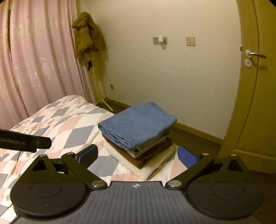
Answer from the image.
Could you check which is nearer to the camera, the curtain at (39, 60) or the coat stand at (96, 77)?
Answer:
curtain
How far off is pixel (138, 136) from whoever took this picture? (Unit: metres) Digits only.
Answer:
0.404
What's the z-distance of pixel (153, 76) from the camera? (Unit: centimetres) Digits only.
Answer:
150.1
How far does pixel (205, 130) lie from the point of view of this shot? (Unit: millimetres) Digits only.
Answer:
1331
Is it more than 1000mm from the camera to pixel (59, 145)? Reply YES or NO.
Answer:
NO
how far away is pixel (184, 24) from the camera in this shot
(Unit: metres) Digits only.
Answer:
0.925
